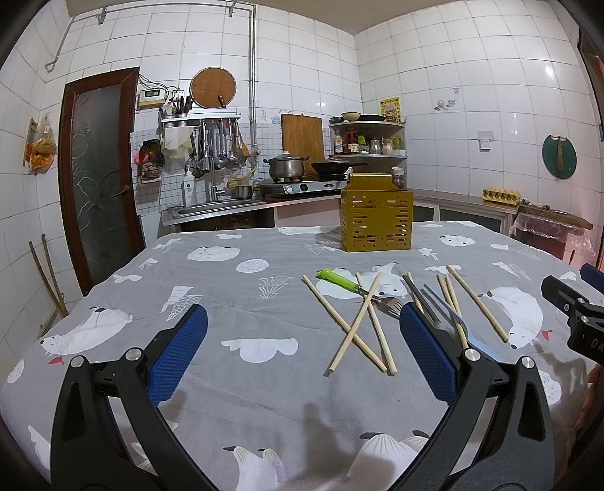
<question>Estimate depth: the surface at (333, 102). Give it in cm. Roughly is fine.</question>
<answer>205 centimetres</answer>
<question>Estimate depth: the surface at (431, 184). Give it in cm. Roughly is fine.</question>
<answer>188 centimetres</answer>
<question>Estimate depth: the surface at (410, 183). Give it in cm. Roughly is fine.</question>
<answer>207 centimetres</answer>
<question>Estimate depth: the surface at (382, 158). Give it in cm. Roughly is fine.</question>
<answer>209 centimetres</answer>
<question>Estimate depth: the surface at (446, 366). Give it in cm. Roughly is fine.</question>
<answer>6 centimetres</answer>
<question>Estimate depth: the surface at (128, 235). Give it in cm. Roughly is fine.</question>
<answer>133 centimetres</answer>
<question>The surface at (294, 224) — depth? Give it in cm. Roughly is fine.</question>
<answer>144 centimetres</answer>
